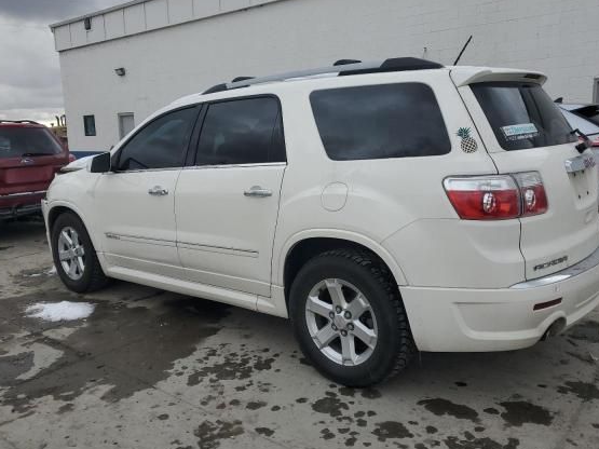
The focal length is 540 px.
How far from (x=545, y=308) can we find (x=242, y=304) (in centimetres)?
189

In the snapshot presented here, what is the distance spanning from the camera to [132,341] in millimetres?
4016

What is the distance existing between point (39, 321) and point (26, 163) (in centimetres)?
391

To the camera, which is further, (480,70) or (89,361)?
(89,361)

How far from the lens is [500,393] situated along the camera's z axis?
3.10 m

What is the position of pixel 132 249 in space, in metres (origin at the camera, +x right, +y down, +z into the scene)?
(-1.36, 0.21, 4.44)

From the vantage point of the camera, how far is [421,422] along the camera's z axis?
2811mm

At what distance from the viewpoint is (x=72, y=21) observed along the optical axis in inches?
804

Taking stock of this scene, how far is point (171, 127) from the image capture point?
13.8 feet

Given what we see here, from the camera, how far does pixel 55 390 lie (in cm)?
328

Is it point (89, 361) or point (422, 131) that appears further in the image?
point (89, 361)

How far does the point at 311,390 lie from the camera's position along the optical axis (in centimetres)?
319

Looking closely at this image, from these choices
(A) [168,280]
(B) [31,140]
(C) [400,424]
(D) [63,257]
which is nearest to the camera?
(C) [400,424]

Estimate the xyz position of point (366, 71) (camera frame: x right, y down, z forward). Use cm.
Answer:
(39, -89, 320)

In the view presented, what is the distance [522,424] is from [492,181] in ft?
4.12

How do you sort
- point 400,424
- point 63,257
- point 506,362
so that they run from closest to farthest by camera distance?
point 400,424
point 506,362
point 63,257

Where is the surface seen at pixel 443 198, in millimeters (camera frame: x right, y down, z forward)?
(700, -129, 2656)

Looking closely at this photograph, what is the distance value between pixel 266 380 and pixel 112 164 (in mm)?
2324

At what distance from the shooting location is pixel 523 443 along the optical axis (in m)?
2.60

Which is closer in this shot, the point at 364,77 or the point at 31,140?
the point at 364,77

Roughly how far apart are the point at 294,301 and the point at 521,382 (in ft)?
4.70

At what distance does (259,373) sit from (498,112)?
2079 mm

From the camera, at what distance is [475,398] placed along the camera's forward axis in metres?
3.05
